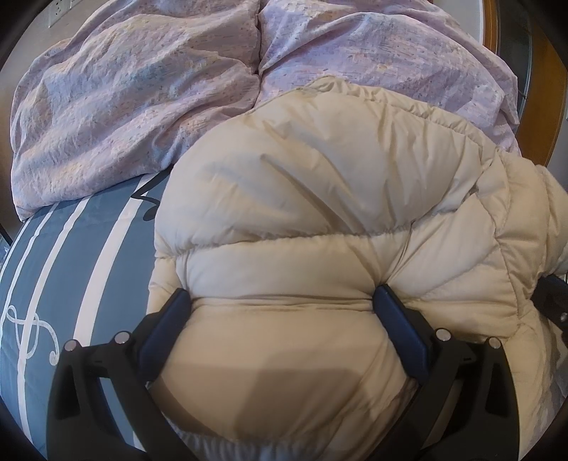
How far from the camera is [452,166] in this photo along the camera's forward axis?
0.079 meters

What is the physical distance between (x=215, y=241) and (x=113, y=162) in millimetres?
262

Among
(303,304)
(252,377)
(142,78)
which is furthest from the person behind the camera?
(142,78)

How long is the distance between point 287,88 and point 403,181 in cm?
22.5

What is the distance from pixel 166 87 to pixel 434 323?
1.121 ft

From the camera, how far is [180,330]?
0.260 feet

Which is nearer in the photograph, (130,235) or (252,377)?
(252,377)

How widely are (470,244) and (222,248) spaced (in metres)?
0.112

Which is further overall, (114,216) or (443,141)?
(114,216)

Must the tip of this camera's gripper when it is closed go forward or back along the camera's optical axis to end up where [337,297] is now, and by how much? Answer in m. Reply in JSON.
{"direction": "back", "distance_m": 0.043}

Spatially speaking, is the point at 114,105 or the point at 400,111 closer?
the point at 400,111

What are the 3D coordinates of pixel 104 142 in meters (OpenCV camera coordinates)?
(-0.258, -0.129, 0.217)

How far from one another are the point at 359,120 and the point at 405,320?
0.271ft

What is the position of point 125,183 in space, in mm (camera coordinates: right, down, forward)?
(-231, -70, 255)

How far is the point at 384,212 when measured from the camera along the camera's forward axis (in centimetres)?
8.5

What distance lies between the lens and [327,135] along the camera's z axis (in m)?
0.074

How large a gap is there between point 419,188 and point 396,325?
2.35 inches

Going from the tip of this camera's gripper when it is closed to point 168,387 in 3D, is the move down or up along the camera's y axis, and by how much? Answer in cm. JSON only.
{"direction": "down", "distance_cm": 2.3}

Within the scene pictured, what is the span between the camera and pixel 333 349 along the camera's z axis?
0.233 ft

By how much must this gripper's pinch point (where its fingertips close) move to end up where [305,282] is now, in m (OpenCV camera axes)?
(0.009, -0.015, -0.049)

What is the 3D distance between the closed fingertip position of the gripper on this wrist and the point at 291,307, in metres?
0.049

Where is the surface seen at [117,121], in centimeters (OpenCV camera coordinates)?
(-23.0, -15.3, 20.9)

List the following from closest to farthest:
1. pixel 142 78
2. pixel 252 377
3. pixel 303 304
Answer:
pixel 252 377
pixel 303 304
pixel 142 78

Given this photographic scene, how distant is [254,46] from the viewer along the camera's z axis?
21.8 centimetres

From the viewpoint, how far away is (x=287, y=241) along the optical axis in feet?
0.272

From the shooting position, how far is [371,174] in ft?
0.252

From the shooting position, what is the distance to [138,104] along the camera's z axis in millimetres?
206
